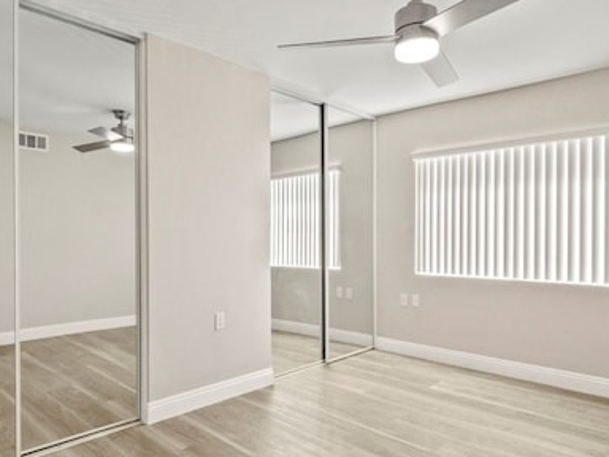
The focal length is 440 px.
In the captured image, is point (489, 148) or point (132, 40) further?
point (489, 148)

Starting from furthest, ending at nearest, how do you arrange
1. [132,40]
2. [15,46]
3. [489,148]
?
[489,148] → [132,40] → [15,46]

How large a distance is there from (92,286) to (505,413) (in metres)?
2.96

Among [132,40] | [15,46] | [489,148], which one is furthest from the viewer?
[489,148]

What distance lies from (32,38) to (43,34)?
0.09 meters

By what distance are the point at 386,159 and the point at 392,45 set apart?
1.80 metres

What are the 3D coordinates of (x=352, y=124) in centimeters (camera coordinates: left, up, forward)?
(-52, 110, 476)

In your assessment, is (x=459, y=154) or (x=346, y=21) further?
(x=459, y=154)

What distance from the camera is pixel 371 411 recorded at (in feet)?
9.56

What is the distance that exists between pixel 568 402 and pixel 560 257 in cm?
110

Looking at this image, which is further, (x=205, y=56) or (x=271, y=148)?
(x=271, y=148)

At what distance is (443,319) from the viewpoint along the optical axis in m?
4.14

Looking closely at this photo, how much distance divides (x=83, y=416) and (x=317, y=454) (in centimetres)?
154

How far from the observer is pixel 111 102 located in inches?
126

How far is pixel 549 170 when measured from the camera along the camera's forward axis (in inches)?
139

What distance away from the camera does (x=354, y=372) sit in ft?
12.5

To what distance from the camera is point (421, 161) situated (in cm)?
437

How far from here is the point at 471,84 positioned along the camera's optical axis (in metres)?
3.71

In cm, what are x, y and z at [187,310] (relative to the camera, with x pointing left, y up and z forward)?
(79, -56, 297)

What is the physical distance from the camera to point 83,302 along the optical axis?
301cm

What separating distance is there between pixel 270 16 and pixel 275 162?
1574 millimetres

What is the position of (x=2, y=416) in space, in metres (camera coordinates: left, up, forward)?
(1.85, -1.16, 2.66)

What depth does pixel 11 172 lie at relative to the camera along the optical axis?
2.40 meters
